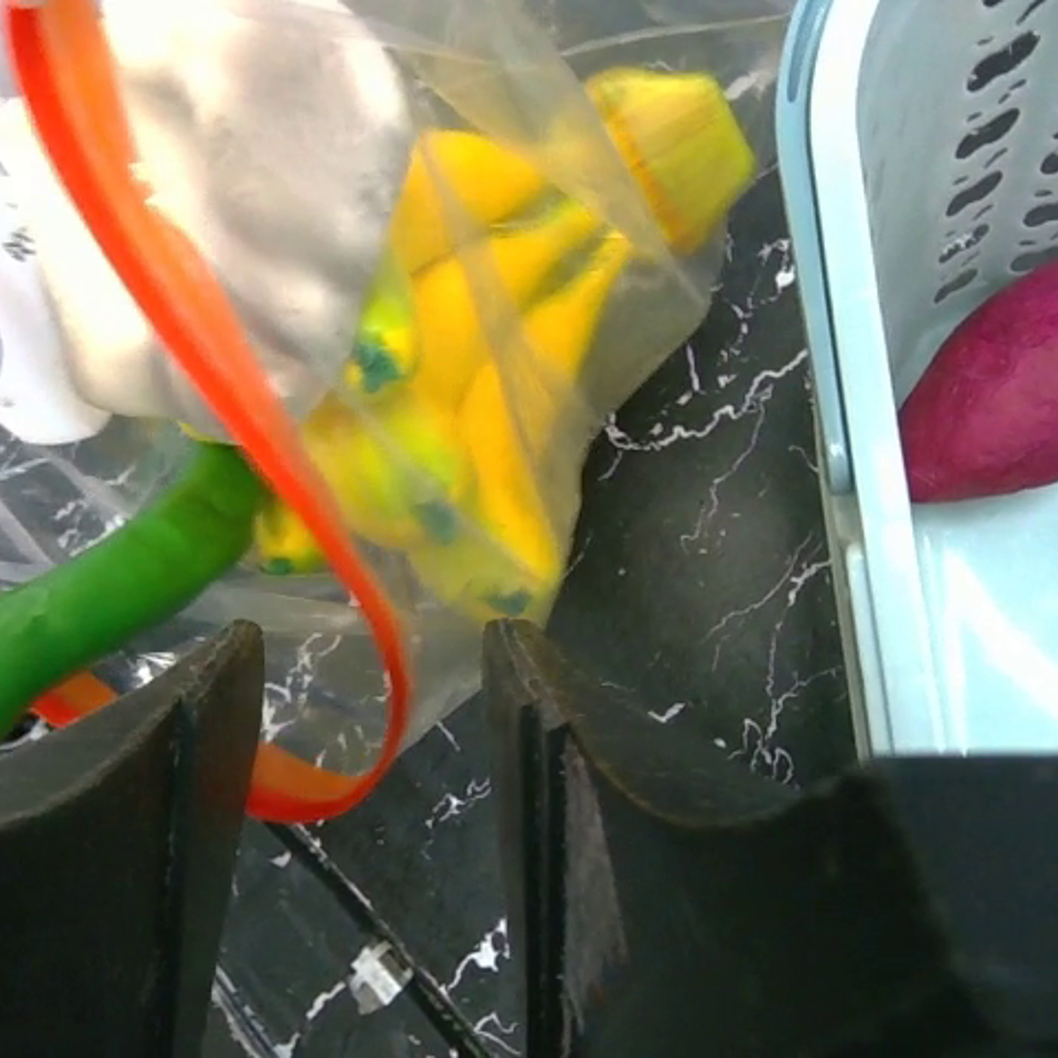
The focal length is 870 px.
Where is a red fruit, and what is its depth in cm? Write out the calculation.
Location: (1019, 395)
Endpoints: (1004, 290), (1033, 489)
Span in the image = √((1033 - 1004)² + (489 - 290)²) = 201 px
Physical span ≈ 5.6 cm
Distance from the camera = focal length · physical span / span in the image = 870 · 5.6 / 201 = 24.2 cm
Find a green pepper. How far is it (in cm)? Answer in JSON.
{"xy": [58, 622], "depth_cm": 16.6}
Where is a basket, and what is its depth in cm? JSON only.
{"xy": [951, 133], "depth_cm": 19.4}
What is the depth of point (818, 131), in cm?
14.3
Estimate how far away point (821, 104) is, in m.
0.143
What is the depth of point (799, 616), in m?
0.289
